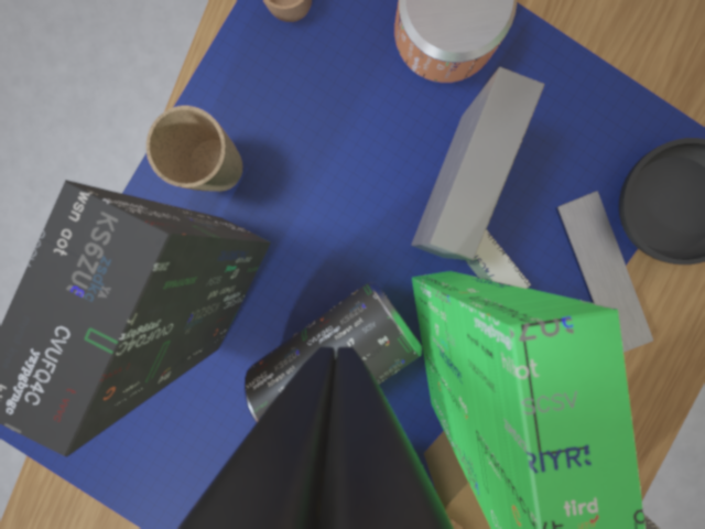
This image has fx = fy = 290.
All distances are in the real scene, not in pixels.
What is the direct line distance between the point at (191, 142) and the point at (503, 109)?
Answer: 23cm
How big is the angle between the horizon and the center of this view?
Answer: 87°
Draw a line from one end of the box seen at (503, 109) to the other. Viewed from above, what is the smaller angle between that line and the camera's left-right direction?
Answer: 69°
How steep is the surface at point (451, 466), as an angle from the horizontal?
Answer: 90°
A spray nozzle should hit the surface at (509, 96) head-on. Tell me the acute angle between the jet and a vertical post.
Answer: 0°
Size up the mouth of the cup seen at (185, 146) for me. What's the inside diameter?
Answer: 5cm
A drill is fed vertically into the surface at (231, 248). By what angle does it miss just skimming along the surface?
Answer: 0°
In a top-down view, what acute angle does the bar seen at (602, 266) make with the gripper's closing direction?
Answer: 68°
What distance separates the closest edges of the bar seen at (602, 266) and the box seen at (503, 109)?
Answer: 7cm
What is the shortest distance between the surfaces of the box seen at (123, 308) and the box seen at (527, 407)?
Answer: 13cm
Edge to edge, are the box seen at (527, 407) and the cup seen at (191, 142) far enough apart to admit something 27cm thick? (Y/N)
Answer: N
